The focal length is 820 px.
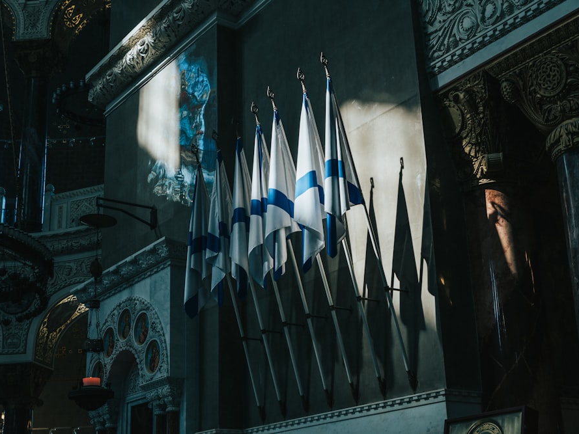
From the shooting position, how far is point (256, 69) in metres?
9.57

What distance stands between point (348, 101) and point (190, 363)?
3.36 m

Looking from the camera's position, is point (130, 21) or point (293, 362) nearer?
point (293, 362)

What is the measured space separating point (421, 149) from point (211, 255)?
2.48m

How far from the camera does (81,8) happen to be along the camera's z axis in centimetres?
1753

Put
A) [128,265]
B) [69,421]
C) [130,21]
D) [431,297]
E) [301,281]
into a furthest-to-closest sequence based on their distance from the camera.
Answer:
[69,421], [130,21], [128,265], [301,281], [431,297]

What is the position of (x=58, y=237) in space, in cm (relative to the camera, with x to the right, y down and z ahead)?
(-479, 42, 1699)

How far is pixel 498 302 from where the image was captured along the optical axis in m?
6.66

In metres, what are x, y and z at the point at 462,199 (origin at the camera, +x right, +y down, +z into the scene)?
(1.51, -0.15, 7.15)

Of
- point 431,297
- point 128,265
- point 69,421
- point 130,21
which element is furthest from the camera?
point 69,421

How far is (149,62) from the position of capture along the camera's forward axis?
1119 centimetres

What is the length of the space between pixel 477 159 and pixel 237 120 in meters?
3.52

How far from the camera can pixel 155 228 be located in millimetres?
10272

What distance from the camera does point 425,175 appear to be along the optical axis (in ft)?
22.7

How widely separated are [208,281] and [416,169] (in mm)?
2966

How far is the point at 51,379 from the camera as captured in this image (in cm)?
2121

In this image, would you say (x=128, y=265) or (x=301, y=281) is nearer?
(x=301, y=281)

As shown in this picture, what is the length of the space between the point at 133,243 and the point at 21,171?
680cm

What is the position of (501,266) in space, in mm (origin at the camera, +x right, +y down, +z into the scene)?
(1752, 408, 6732)

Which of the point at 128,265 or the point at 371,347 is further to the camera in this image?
the point at 128,265

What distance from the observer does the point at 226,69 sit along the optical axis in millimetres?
9893

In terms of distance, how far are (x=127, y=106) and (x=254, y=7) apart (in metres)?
2.87

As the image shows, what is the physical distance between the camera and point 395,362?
6848mm
